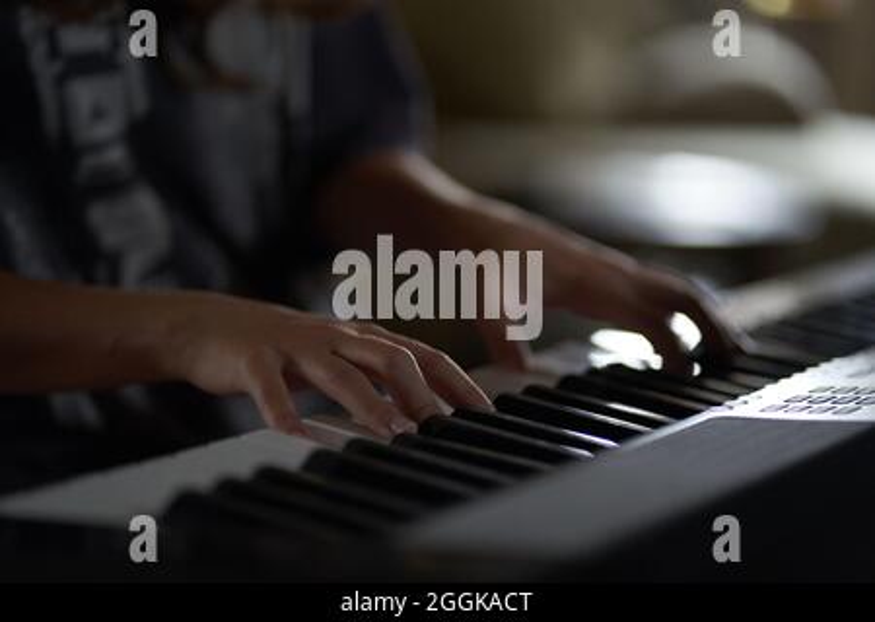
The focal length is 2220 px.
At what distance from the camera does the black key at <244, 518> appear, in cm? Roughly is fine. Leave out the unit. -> 93
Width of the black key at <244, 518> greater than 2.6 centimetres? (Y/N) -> N
